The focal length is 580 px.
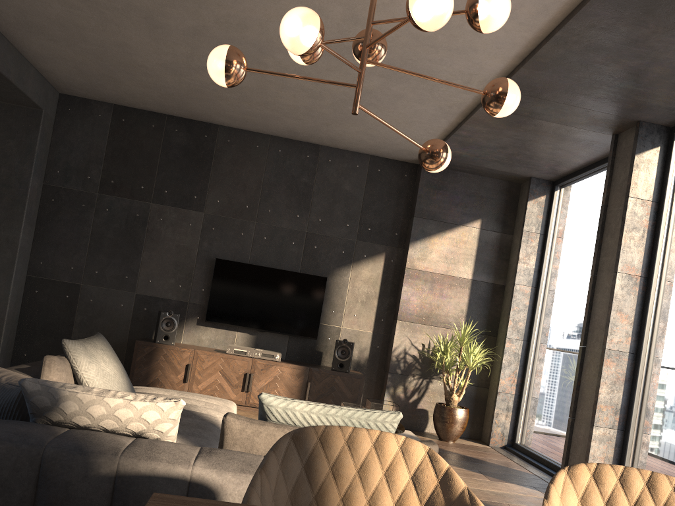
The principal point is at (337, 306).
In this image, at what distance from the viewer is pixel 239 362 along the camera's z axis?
607cm

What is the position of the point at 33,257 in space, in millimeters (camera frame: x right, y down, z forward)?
(-3311, -535, 6349)

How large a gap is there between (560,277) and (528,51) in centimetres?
276

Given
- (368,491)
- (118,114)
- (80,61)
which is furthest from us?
(118,114)

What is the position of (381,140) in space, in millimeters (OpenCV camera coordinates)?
(473, -1768, 6184)

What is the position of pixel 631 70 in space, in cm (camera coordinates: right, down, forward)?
(192, -154, 381)

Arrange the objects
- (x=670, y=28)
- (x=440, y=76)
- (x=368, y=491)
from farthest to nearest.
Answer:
(x=440, y=76)
(x=670, y=28)
(x=368, y=491)

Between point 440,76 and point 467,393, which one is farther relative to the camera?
point 467,393

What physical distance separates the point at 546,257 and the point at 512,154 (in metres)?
1.26

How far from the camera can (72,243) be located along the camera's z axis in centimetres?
639

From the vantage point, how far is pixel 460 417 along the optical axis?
6.11 m

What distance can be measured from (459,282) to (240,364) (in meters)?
2.64

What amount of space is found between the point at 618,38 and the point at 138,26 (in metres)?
3.39

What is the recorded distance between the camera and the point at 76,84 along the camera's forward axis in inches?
237

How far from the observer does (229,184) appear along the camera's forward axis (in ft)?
21.6

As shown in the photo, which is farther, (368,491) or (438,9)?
(438,9)

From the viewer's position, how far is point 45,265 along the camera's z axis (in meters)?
6.36

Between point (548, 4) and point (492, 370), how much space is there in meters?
4.21

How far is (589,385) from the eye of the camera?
4.68m

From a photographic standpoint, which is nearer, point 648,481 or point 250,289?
point 648,481

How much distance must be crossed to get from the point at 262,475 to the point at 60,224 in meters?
6.09

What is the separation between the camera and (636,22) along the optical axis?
3278mm

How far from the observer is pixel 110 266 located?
6.44 metres
